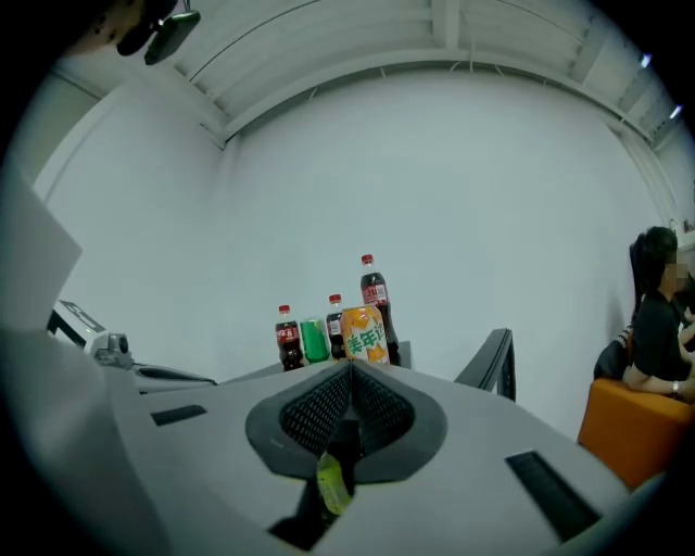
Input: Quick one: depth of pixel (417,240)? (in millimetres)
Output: 554 millimetres
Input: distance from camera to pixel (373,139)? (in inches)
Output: 26.9 inches
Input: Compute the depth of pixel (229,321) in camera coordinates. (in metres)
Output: 0.727 metres
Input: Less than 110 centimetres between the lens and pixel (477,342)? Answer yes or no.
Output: yes
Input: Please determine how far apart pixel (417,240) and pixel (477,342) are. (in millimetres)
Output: 405 millimetres
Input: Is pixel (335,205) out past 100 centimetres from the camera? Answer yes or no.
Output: no
